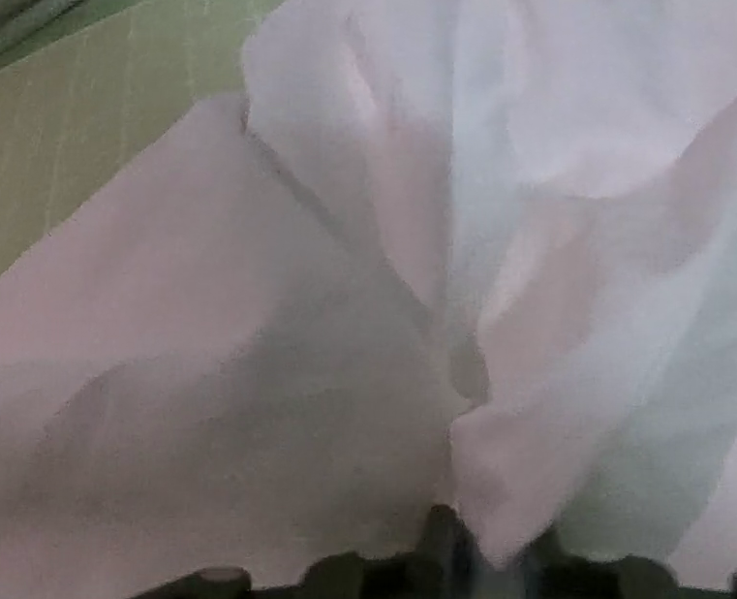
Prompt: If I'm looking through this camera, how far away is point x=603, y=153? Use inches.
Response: That's 7.0 inches.

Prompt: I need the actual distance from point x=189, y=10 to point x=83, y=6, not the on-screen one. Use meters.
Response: About 0.120 meters apart.

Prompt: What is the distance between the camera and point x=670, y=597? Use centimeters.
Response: It's about 7.6 centimeters away.

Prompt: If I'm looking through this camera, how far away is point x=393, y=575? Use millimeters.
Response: The depth is 92 millimeters.

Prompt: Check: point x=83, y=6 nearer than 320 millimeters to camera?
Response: Nope.

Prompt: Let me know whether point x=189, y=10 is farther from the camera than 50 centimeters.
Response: Nope.

